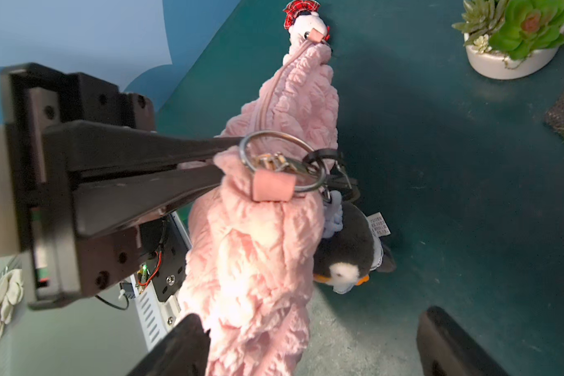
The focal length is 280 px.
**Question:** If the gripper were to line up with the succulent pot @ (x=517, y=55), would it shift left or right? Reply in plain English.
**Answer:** In the photo, the succulent pot @ (x=517, y=55) is found to the right of the gripper.

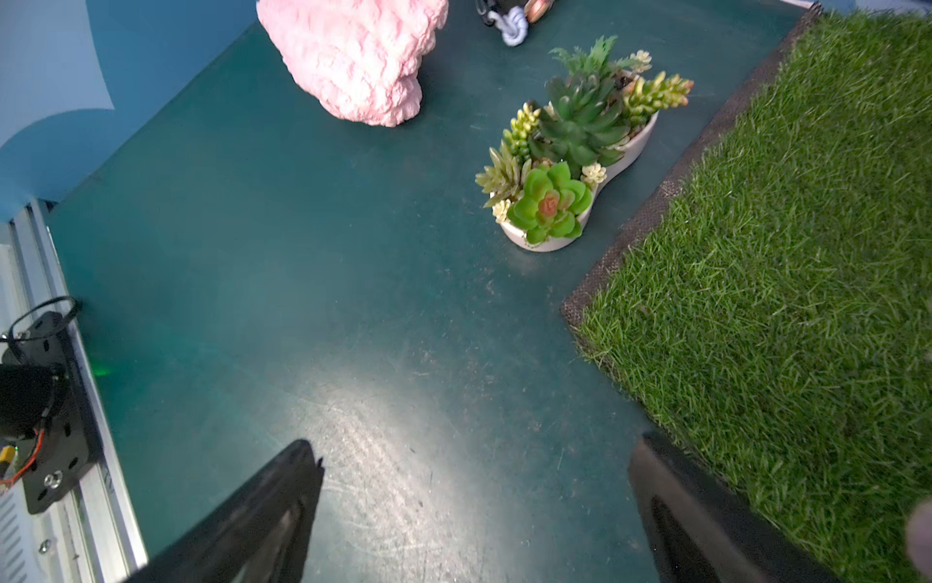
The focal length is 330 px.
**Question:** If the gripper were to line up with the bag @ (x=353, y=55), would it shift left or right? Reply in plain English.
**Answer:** In the photo, the bag @ (x=353, y=55) is found to the left of the gripper.

